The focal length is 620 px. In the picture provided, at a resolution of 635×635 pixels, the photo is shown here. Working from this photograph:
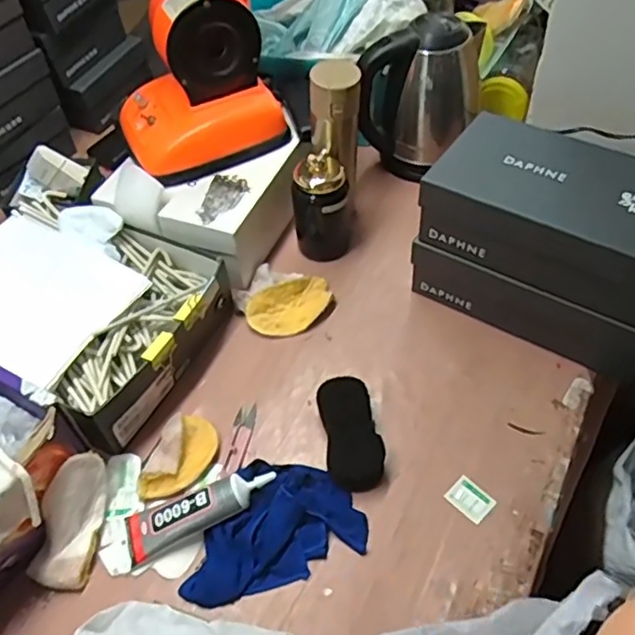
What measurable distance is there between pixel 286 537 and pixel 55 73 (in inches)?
32.67

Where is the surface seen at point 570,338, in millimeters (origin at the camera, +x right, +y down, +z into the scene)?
(301, 25, 733)

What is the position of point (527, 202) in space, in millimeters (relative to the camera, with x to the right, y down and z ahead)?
(223, -122, 655)

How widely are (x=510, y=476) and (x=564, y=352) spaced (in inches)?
7.19

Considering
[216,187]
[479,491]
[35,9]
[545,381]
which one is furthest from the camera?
[35,9]

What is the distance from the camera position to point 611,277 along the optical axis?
2.075 feet

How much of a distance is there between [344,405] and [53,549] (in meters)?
0.339

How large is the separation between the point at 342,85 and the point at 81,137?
57.9 centimetres

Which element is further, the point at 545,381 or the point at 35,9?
the point at 35,9

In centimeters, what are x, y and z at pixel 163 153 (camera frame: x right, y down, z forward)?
(-21.0, -22.3, 84.0)

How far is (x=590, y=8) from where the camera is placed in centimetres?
77.8

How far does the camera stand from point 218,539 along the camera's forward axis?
632mm

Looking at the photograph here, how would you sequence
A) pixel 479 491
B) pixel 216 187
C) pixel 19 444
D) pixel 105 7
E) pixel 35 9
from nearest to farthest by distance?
pixel 19 444
pixel 479 491
pixel 216 187
pixel 35 9
pixel 105 7

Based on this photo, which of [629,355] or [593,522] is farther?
[593,522]

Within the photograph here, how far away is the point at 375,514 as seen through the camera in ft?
2.152

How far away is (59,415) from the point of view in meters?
0.603

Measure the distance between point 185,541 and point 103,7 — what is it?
34.93 inches

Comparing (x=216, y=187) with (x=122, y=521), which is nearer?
(x=122, y=521)

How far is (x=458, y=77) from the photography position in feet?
2.922

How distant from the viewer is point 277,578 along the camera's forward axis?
620 millimetres

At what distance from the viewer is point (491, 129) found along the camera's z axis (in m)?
0.726

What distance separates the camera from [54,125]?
1025 millimetres

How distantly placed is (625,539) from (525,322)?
0.899ft
